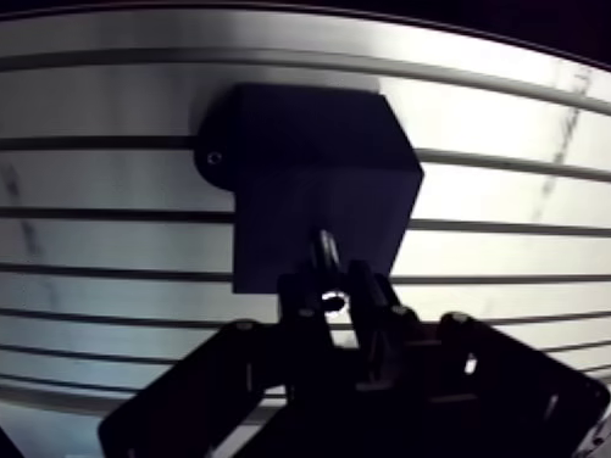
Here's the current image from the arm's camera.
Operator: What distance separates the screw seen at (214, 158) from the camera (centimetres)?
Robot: ~23.7 cm
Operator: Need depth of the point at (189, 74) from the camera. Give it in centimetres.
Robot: ~22.0 cm
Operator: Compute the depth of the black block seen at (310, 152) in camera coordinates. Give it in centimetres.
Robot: ~18.3 cm
